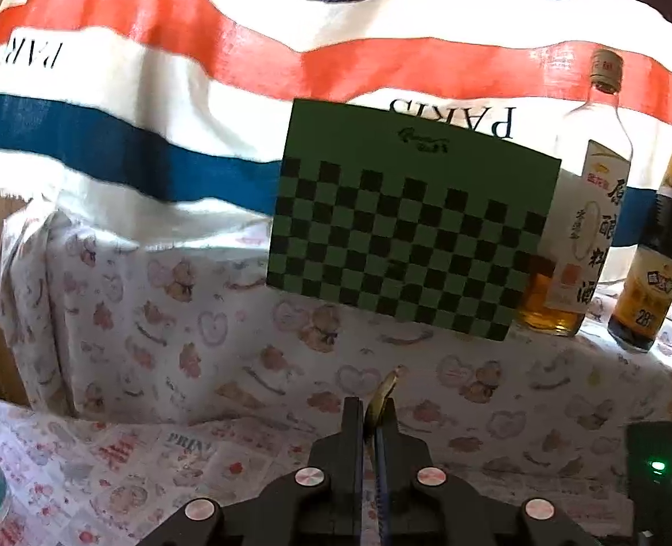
How much distance lies between point 119,252 and point 160,65, point to point?
[1] 0.083 m
[2] 0.178 m
2
How much distance lies between point 601,94 and point 315,84, point to point?
[1] 0.358 m
[2] 0.247 m
2
How much distance lies between point 439,136 and point 507,520, point to point?
[1] 0.195 m
[2] 0.106 m
1
By what amount is point 119,252 deeper than point 507,520?
[1] 0.238 m
[2] 0.468 m
1
